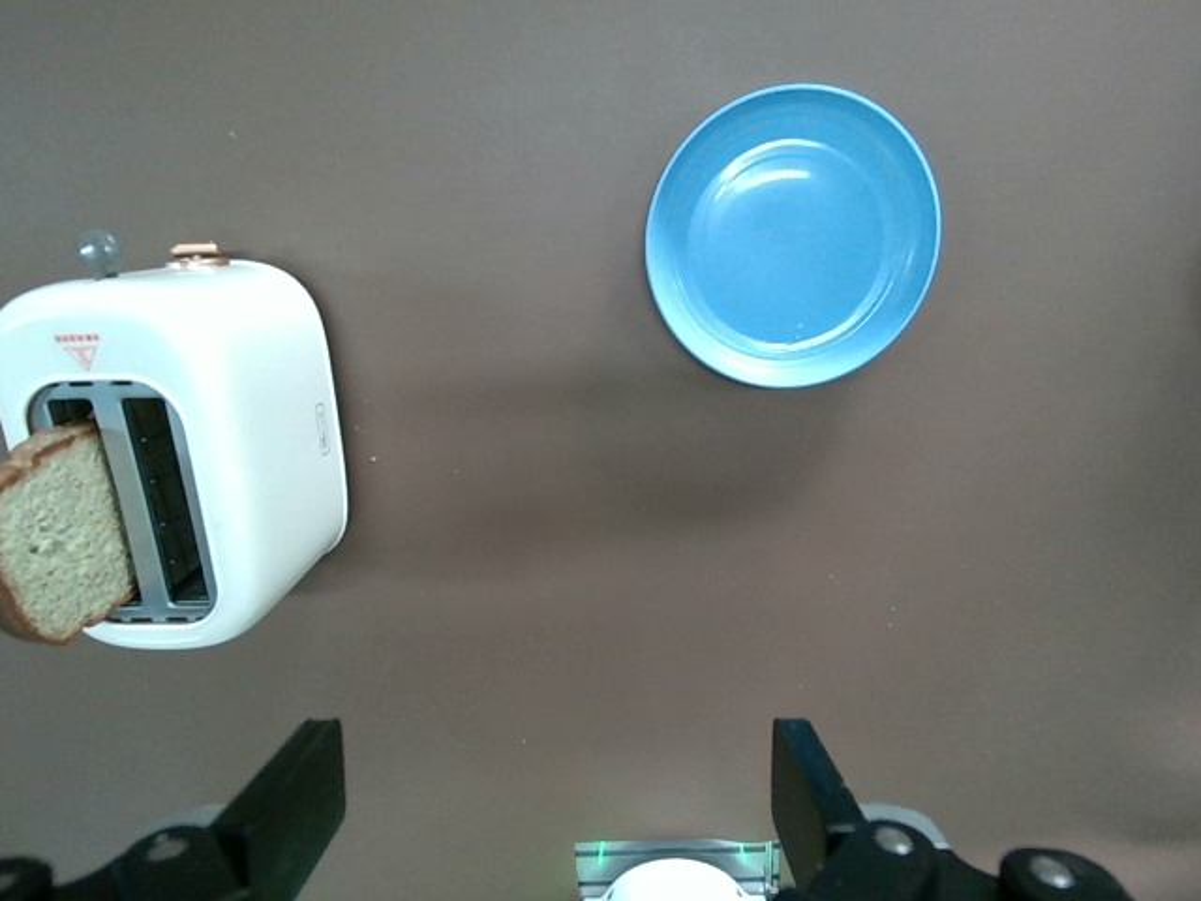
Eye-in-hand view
<question>I'm wondering whether the blue plate is less wide than 9.7 cm.</question>
<answer>No.</answer>
<question>Which sits further from the lens, the toaster or the blue plate?</question>
<answer>blue plate</answer>
<question>What is the distance between the camera and the slice? Answer in cm. Digits only.</question>
<answer>38.6</answer>
<question>Measure how far the blue plate located at x=794, y=226 and the slice located at x=64, y=552 are from each other. Answer in cm. Digits only.</question>
<answer>48.6</answer>
